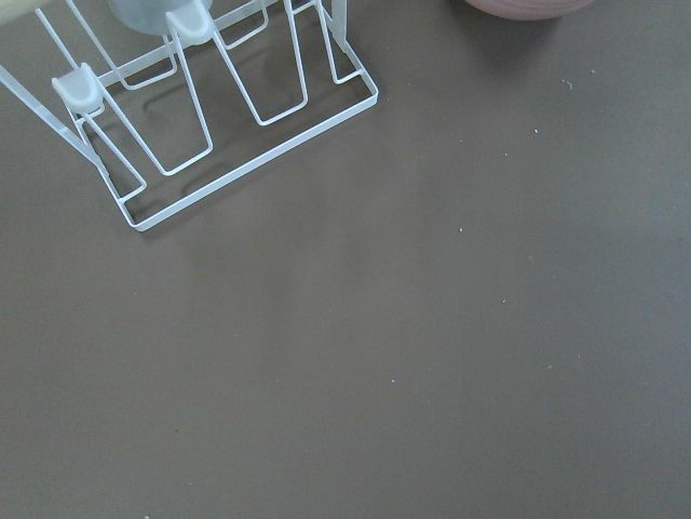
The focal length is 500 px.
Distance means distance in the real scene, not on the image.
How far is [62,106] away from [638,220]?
48.7cm

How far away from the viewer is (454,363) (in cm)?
38.5

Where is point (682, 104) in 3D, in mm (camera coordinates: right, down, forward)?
(294, -138, 436)

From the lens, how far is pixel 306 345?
384 mm

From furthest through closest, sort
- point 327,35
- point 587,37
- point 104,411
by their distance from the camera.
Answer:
point 587,37 → point 327,35 → point 104,411

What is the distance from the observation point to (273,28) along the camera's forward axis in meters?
0.44

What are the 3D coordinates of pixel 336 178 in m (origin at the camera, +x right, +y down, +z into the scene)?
(-0.008, -0.068, 0.412)

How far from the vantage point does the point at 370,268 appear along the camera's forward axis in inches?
15.67

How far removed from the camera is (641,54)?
0.44 m

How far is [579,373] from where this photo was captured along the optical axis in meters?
0.39

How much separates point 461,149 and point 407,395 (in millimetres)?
205

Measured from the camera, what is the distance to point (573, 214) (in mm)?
412

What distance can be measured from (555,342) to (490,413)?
2.98 inches

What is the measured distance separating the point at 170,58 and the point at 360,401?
12.77 inches

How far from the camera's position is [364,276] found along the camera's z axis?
1.300 ft

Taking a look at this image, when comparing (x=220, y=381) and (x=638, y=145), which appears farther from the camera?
(x=638, y=145)

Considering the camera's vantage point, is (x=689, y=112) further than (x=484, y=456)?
Yes

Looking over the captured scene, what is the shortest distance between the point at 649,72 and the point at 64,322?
1.739ft

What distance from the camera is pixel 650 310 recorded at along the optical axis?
398 millimetres

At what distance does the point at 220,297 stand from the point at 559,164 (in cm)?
29.8

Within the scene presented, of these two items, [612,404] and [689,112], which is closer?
[612,404]

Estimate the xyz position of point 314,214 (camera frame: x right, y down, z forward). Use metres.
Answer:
(-0.025, -0.039, 0.405)

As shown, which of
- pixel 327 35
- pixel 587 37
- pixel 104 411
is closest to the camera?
pixel 104 411
